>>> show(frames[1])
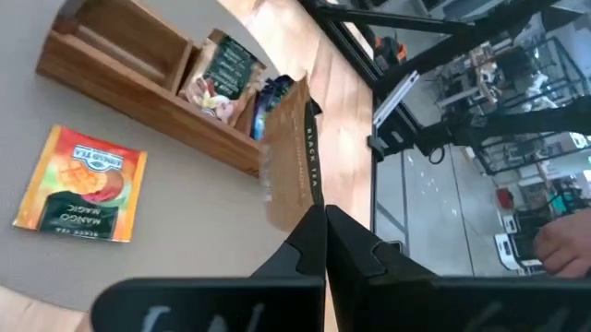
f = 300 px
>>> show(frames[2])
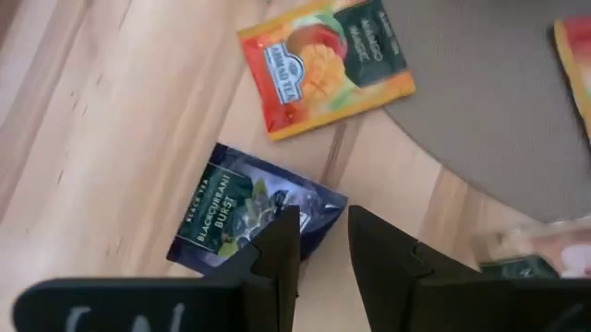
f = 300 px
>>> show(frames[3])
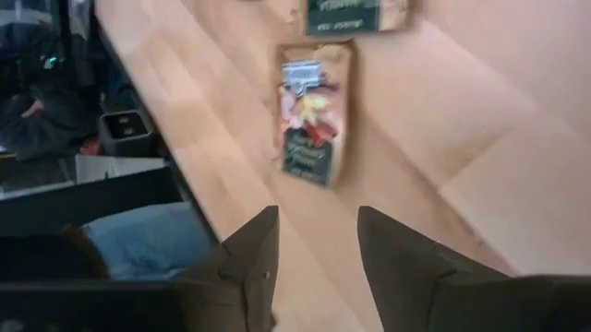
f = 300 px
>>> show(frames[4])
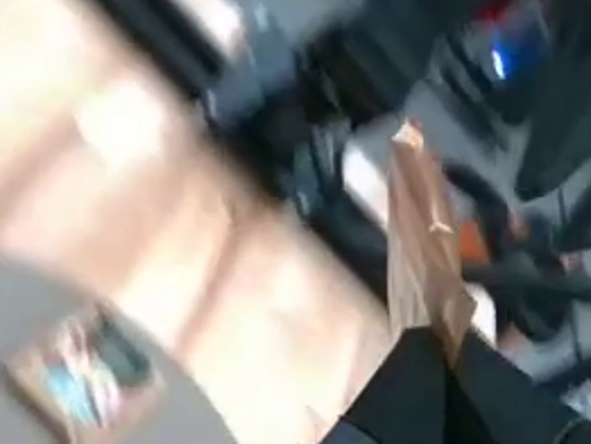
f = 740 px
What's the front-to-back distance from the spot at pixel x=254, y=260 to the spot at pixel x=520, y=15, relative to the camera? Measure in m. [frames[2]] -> 0.077 m
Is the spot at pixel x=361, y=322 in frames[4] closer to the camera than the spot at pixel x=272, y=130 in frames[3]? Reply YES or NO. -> NO
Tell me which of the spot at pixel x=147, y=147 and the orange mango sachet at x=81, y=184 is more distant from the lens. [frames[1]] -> The spot at pixel x=147, y=147
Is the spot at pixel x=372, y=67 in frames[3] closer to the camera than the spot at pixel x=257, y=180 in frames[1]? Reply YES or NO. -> YES
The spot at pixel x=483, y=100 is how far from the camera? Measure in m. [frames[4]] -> 3.803 m
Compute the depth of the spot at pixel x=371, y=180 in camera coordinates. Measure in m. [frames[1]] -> 0.565 m
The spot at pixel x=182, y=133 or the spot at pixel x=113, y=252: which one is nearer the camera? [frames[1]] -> The spot at pixel x=113, y=252
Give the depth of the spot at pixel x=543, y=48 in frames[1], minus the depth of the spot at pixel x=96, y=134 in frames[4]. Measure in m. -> 3.836 m
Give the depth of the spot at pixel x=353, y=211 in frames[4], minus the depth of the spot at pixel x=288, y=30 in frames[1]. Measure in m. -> 0.149 m
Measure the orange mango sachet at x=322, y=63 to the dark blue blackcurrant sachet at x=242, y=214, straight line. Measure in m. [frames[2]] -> 0.087 m
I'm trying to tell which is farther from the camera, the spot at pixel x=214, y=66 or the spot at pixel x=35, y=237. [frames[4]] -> The spot at pixel x=214, y=66
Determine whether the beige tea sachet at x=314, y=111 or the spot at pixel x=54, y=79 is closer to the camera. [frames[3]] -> The beige tea sachet at x=314, y=111
